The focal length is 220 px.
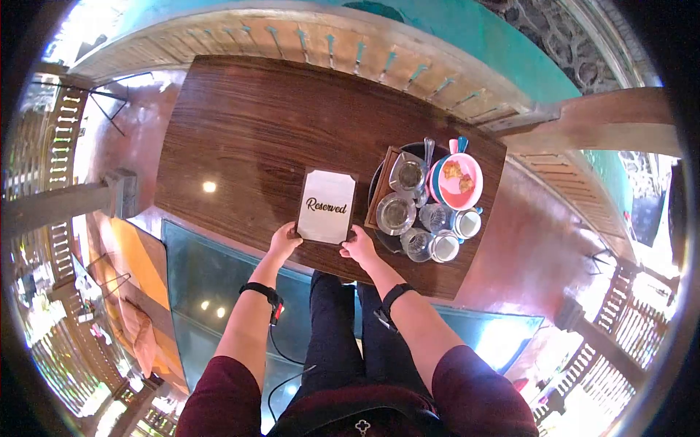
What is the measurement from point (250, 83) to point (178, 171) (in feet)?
1.232

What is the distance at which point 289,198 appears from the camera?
0.629 meters

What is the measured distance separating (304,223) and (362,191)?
0.200 metres

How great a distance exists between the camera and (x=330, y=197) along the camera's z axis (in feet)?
1.899

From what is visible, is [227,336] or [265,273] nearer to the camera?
[227,336]

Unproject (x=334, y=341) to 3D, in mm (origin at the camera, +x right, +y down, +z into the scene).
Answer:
(-32, 402, 639)

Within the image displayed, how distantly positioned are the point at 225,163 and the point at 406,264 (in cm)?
64.0

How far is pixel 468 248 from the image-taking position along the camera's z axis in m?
0.671

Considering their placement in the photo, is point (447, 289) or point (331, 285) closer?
point (447, 289)

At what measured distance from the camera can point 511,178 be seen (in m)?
1.016

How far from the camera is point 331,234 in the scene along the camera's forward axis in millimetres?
581

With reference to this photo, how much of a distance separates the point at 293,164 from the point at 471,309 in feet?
4.319

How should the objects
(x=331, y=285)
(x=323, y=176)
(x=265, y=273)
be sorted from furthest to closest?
(x=331, y=285)
(x=323, y=176)
(x=265, y=273)

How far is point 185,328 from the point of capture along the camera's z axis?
3.882 ft

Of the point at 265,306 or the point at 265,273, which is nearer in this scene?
the point at 265,306

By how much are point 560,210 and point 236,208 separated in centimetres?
205.3

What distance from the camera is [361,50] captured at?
500mm

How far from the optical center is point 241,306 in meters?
0.341

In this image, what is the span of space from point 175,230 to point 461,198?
1.420 meters

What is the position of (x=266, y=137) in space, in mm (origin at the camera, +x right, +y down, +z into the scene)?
(-232, -235, 600)

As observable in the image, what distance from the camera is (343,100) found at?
0.582 meters

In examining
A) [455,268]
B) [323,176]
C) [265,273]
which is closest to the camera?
[265,273]

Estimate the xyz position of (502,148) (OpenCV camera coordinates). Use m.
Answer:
(0.567, -0.248, 0.632)
